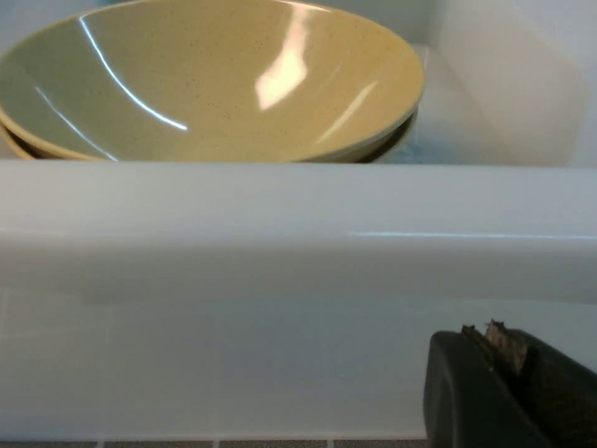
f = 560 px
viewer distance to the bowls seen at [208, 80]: 14.9 inches
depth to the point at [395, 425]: 8.7 inches
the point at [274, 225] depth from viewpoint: 5.2 inches
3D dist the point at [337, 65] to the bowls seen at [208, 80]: 3.4 inches
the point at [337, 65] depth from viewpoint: 14.3 inches
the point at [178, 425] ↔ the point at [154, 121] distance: 8.3 inches
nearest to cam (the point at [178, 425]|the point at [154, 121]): The point at [178, 425]
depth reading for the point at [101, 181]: 5.3 inches
